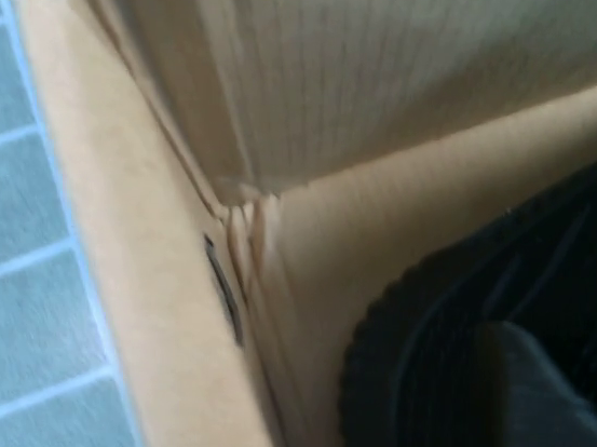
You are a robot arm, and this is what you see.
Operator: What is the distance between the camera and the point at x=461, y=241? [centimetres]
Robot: 18.9 centimetres
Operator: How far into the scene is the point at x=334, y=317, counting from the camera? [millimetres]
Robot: 193 millimetres
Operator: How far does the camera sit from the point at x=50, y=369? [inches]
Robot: 7.8 inches
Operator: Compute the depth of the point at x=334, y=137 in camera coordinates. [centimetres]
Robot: 16.7 centimetres
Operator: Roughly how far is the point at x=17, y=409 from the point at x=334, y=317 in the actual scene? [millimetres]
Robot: 98 millimetres
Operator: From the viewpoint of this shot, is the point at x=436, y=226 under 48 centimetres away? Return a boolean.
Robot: true
